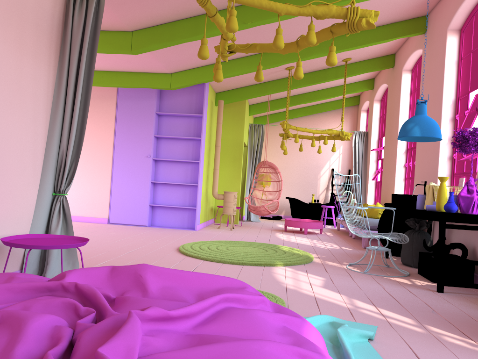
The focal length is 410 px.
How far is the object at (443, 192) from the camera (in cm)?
455.9
